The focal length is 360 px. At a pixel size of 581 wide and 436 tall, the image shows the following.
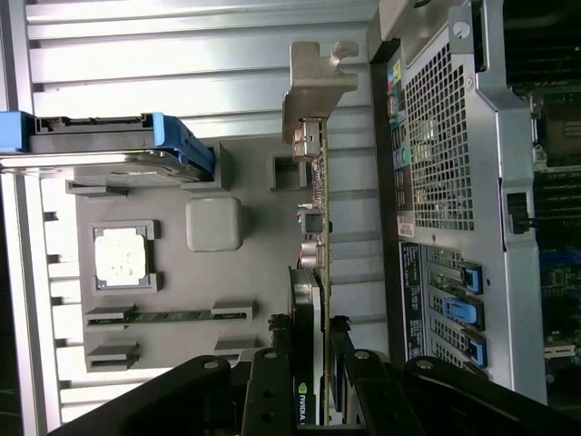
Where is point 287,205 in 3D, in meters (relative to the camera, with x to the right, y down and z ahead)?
(-0.002, -0.015, 0.332)

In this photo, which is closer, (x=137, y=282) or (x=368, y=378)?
(x=368, y=378)

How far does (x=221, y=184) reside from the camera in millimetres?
291

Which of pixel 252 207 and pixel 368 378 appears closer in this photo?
pixel 368 378

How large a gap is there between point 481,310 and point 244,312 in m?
0.19

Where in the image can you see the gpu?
(319,227)

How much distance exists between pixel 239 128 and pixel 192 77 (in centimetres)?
6.5

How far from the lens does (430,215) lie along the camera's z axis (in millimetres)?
253

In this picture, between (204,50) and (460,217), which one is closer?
(460,217)

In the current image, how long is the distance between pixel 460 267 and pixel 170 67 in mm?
299

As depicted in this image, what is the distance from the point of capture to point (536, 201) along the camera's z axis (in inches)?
12.60

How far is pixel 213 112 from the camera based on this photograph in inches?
13.13

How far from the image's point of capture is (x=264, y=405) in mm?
80

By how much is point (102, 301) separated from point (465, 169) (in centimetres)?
31.4

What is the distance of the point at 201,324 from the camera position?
1.085ft

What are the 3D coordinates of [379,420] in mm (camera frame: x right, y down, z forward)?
(19, 42, 75)

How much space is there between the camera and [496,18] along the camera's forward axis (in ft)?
0.60

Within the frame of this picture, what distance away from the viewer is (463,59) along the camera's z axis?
19.2cm
